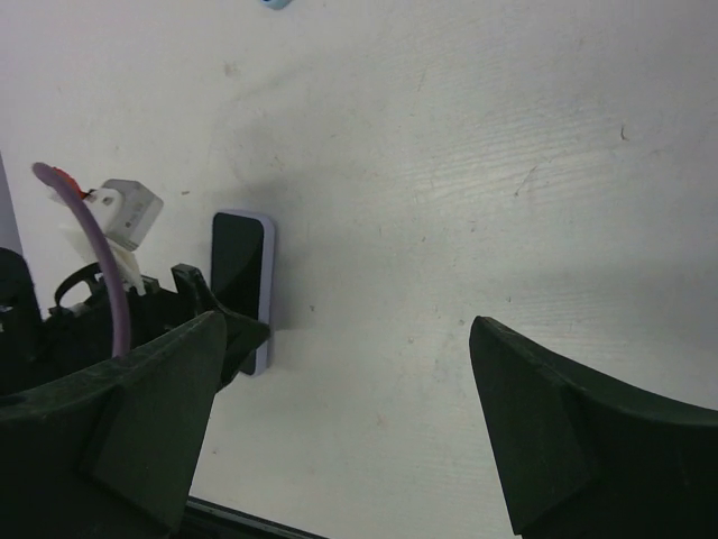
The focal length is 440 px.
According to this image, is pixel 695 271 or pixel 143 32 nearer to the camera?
pixel 695 271

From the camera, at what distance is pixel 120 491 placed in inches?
3.23

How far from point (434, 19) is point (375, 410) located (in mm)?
291

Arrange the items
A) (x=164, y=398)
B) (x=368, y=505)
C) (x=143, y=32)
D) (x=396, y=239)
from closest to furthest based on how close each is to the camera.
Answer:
(x=164, y=398)
(x=396, y=239)
(x=368, y=505)
(x=143, y=32)

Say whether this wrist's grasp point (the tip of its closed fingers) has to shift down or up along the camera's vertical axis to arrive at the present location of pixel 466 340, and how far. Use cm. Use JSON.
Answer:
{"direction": "down", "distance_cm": 3.3}

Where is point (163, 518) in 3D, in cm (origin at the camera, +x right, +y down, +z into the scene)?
(-4.5, 5.8, 10.1)

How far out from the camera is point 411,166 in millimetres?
313

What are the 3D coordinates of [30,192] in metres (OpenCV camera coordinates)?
(-0.457, -0.106, 0.613)

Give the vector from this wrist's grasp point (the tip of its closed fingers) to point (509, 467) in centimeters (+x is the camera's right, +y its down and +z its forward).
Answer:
(4.2, 3.2, -3.7)

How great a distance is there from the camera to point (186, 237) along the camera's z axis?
1.482 feet

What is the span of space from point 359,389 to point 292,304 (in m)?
0.09

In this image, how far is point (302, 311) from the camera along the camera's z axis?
0.39 m

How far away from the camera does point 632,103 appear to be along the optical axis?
0.24 m

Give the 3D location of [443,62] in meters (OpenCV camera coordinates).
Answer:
(0.057, -0.136, 0.290)

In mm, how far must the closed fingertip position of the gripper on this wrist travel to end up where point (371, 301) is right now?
199

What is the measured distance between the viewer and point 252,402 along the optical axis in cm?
43.7

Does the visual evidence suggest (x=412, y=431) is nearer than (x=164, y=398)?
No

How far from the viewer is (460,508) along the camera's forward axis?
33.3cm

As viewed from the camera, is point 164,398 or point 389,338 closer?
point 164,398

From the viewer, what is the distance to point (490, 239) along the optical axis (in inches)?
11.49

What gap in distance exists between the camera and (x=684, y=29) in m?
0.22

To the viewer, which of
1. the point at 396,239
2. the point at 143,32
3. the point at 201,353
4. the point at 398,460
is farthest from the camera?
the point at 143,32

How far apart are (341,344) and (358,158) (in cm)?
15.0

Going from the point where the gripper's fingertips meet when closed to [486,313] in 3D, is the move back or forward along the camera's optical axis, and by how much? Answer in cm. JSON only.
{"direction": "forward", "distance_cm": 15.1}

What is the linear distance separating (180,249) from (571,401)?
0.44m

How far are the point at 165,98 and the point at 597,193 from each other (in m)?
0.40

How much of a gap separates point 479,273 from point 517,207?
50 mm
